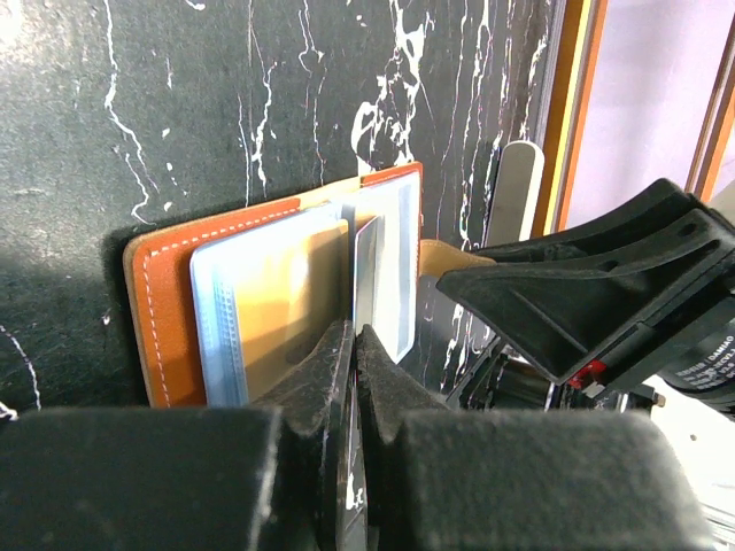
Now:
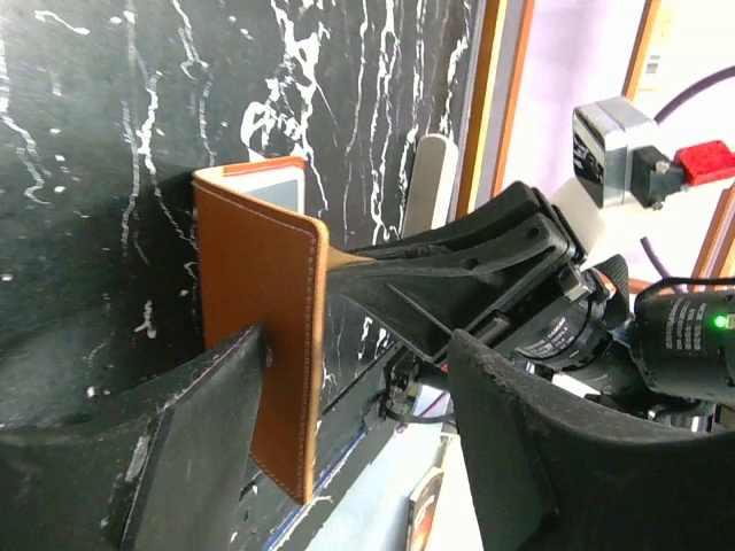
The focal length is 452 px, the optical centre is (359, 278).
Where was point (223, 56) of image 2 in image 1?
[338, 46]
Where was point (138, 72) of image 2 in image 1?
[255, 62]
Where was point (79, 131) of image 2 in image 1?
[192, 133]
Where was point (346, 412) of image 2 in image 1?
hidden
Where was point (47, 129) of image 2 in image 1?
[158, 130]
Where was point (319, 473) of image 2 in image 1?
hidden
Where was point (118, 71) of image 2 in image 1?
[235, 59]
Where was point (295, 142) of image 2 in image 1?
[399, 149]
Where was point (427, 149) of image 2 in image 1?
[514, 157]
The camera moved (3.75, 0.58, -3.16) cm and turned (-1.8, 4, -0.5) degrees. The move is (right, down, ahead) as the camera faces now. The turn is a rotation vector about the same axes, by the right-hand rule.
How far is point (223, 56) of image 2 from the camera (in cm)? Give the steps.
Same point in image 1: (338, 46)
Lens distortion: small
Corrected for the turn = (338, 46) rotated by (1.8, -4, 0.5) degrees = (308, 26)
Shift in x = 308 - 223 = 85 px
Pixels from centre = 308 - 359 = -51 px
Depth = (focal length × move right - pixels from centre × move ahead) / shift = (452 × 3.75 - (-51) × (-3.16)) / 85 = (1695 - 161.16) / 85 = 1533.84 / 85 = 18.0 cm
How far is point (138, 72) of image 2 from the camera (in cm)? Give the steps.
Same point in image 1: (255, 62)
Lens distortion: small
Corrected for the turn = (255, 62) rotated by (1.8, -4, 0.5) degrees = (221, 39)
Shift in x = 221 - 138 = 83 px
Pixels from centre = 221 - 359 = -138 px
Depth = (focal length × move right - pixels from centre × move ahead) / shift = (452 × 3.75 - (-138) × (-3.16)) / 83 = (1695 - 436.08) / 83 = 1258.92 / 83 = 15.2 cm
